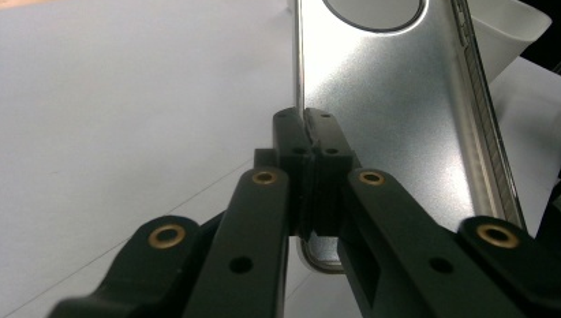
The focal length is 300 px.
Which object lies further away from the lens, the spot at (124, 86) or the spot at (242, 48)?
The spot at (242, 48).

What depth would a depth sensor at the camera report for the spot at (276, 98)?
290 millimeters.

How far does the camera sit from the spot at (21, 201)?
185 millimeters.

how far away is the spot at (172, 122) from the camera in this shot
248 millimeters.

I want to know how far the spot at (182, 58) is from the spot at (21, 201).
187 millimeters.

